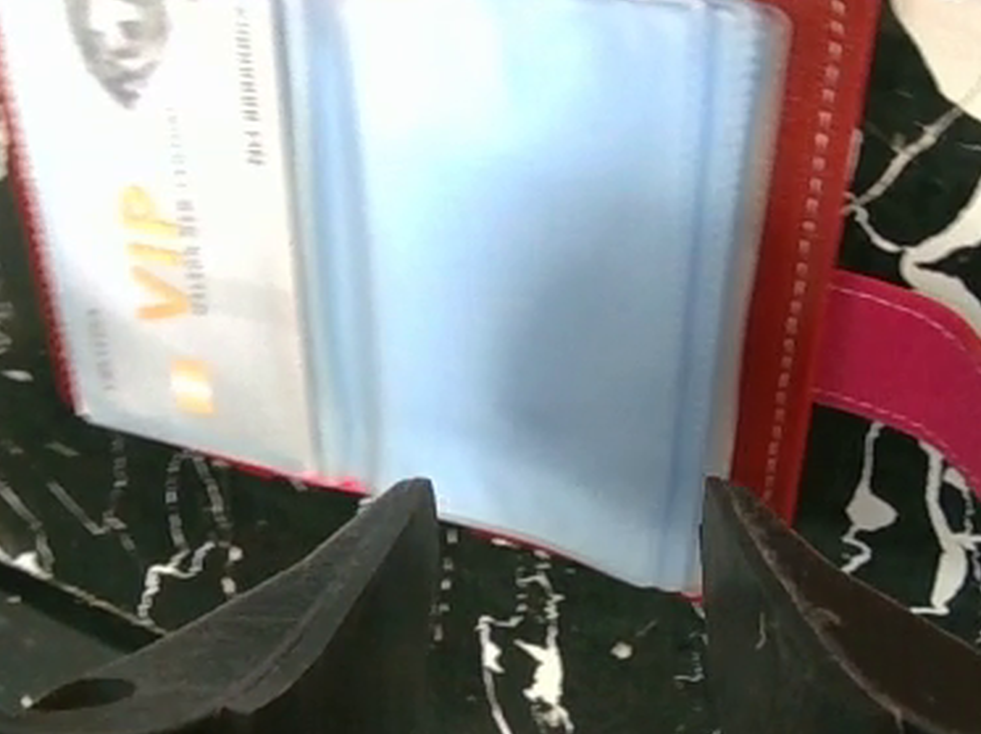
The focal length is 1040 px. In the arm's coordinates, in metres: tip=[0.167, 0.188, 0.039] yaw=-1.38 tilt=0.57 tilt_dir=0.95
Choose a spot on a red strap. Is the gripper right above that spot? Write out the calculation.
Red strap: at (900, 361)
Spot straight below the gripper: (611, 452)
Error right in the image ≈ 0.040 m
Error up in the image ≈ 0.021 m
Image right, in the arm's axes = (cos(yaw), sin(yaw)) = (cos(-1.38), sin(-1.38)) = (0.190, -0.982)
Image up, in the arm's axes = (-sin(yaw), cos(yaw)) = (0.982, 0.190)
Move = error right * image right + error up * image up = 0.040 * (0.190, -0.982) + 0.021 * (0.982, 0.190) = (0.028, -0.035) m
Goal = tip + move = (0.167, 0.188) + (0.028, -0.035) = (0.195, 0.153) m
Distance to move = sqrt(0.028^2 + (-0.035)^2) = 0.045 m
Lined up (within 0.02 m)? 0.045 >= 0.02, so no
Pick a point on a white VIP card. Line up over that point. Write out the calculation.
White VIP card: at (140, 46)
Spot straight below the gripper: (611, 452)
Error right in the image ≈ -0.084 m
Error up in the image ≈ 0.057 m
Image right, in the arm's axes = (cos(yaw), sin(yaw)) = (cos(-1.38), sin(-1.38)) = (0.190, -0.982)
Image up, in the arm's axes = (-sin(yaw), cos(yaw)) = (0.982, 0.190)
Move = error right * image right + error up * image up = -0.084 * (0.190, -0.982) + 0.057 * (0.982, 0.190) = (0.040, 0.093) m
Goal = tip + move = (0.167, 0.188) + (0.040, 0.093) = (0.207, 0.281) m
Distance to move = sqrt(0.040^2 + 0.093^2) = 0.101 m
Lined up to begin with (within 0.02 m)? 0.101 >= 0.02, so no
